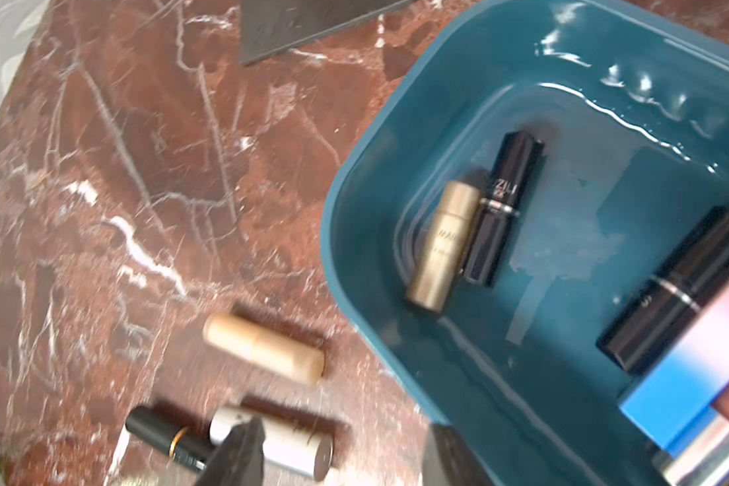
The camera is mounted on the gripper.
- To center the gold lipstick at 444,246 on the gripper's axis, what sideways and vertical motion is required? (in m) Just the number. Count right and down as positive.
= (0.053, 0.040)
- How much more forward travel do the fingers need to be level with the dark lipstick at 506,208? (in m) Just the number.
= 0.132
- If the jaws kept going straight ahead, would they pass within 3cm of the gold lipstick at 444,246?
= no
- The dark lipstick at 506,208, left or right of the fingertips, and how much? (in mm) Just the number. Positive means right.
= 81
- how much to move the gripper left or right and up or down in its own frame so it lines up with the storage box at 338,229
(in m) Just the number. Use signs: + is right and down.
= (-0.002, 0.026)
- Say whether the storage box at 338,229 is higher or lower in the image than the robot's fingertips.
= higher
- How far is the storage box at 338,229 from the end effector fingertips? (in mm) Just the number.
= 128
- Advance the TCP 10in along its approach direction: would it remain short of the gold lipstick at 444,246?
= no
